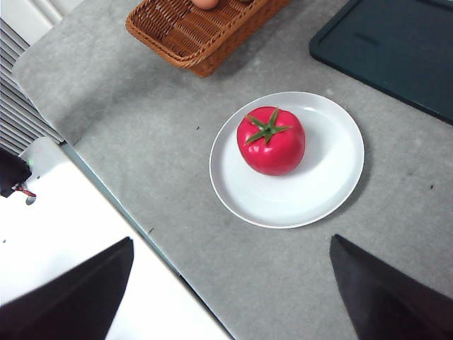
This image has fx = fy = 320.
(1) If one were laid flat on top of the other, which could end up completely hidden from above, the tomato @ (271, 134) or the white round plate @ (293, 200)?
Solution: the tomato
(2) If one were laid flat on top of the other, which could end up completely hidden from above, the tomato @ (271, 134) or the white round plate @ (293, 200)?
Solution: the tomato
